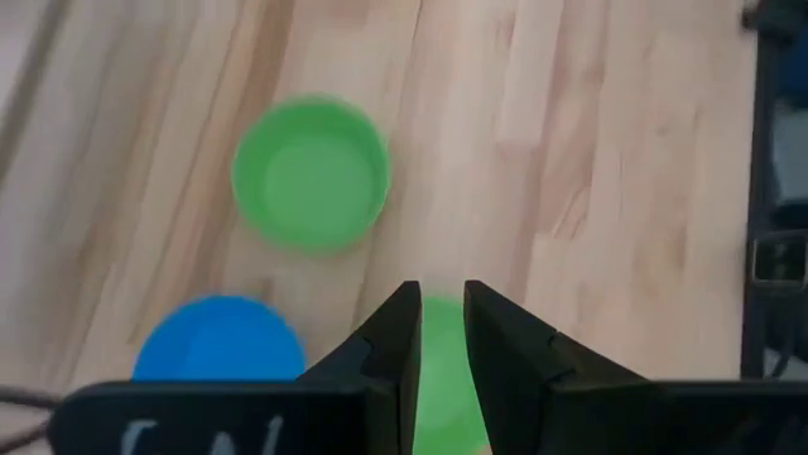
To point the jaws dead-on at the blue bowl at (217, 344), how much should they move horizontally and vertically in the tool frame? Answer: 16.0 centimetres left; 13.8 centimetres down
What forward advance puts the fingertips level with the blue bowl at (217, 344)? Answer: approx. 17.4 centimetres
